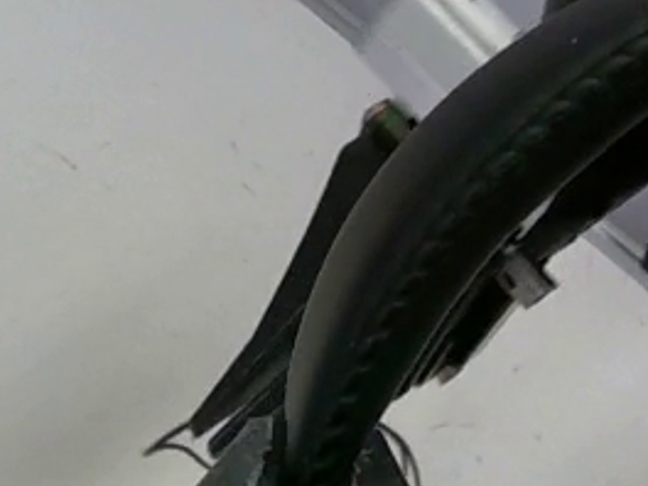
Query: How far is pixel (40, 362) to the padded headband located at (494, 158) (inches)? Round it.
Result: That's roughly 22 in.
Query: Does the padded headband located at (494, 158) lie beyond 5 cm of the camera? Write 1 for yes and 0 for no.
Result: 1
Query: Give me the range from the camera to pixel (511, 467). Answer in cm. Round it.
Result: 66 cm, roughly.
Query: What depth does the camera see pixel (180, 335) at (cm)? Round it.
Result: It's 66 cm away.
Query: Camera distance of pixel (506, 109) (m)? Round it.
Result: Roughly 0.11 m from the viewpoint.
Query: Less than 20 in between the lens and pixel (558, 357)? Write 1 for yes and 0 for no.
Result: 0
